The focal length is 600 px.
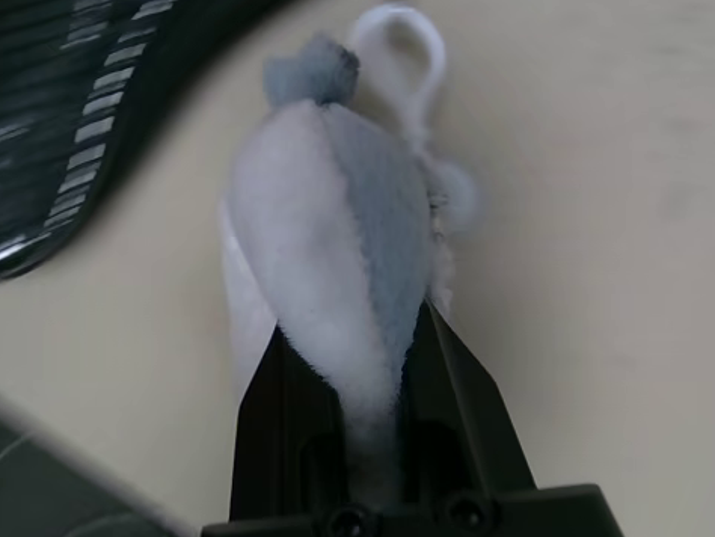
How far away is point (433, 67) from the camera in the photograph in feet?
0.687

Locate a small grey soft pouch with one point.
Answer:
(337,239)

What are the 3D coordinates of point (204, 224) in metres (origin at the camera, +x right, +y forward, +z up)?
(-0.054, 0.207, 0.016)

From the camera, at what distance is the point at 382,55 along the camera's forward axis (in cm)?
20.7

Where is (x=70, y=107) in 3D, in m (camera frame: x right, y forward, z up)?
(-0.091, 0.185, 0.051)

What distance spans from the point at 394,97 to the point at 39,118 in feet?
0.384

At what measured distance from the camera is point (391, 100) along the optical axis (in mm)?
211

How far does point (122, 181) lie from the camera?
0.199 m

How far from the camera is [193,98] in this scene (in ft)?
0.651

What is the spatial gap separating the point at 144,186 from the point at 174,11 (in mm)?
58

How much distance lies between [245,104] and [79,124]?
0.176 feet

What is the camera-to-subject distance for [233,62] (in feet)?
0.653

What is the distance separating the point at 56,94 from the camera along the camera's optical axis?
183 millimetres

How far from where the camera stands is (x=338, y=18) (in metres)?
0.201
